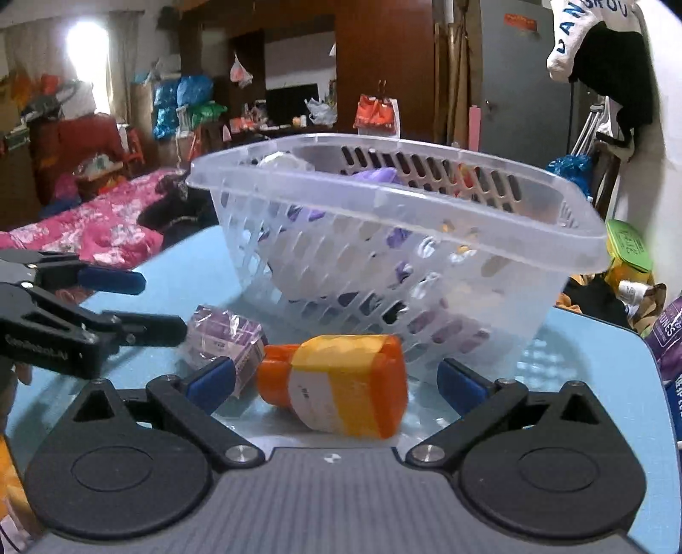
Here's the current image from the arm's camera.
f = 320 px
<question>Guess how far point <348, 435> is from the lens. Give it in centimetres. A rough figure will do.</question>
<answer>16 centimetres</answer>
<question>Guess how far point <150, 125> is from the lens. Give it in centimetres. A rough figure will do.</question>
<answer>264 centimetres</answer>
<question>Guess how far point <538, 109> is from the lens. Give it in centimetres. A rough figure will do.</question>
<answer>182 centimetres</answer>
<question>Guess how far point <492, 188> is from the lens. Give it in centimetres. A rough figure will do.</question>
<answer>26 centimetres</answer>
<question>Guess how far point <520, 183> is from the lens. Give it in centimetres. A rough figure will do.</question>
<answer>25 centimetres</answer>
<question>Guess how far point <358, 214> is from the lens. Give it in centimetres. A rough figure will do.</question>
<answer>15 centimetres</answer>
